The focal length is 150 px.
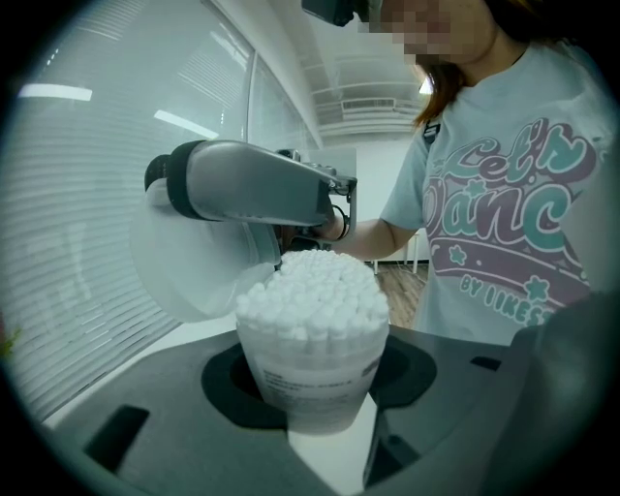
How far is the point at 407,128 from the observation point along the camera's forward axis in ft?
6.406

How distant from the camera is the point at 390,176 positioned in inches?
95.04

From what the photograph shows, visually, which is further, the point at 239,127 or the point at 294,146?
the point at 294,146

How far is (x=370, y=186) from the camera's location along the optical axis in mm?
2518

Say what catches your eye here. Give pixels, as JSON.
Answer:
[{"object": "clear cotton swab container", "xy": [310, 373]}]

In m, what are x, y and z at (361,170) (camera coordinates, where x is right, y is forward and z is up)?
(0.865, 2.496, 1.449)

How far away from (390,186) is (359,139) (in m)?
1.099

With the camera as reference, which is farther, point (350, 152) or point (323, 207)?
point (350, 152)

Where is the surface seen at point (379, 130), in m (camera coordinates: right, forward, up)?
(1.144, 2.093, 2.126)

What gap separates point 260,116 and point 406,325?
2.094 meters

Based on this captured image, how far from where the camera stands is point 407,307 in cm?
146.8

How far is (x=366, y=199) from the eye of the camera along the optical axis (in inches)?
101.15

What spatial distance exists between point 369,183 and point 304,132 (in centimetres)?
149.3

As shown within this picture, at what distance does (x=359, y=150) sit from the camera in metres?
2.438

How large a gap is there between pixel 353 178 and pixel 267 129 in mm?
1104

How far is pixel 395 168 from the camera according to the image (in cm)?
236.7

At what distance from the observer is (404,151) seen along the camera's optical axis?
2271mm

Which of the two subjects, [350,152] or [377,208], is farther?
[377,208]
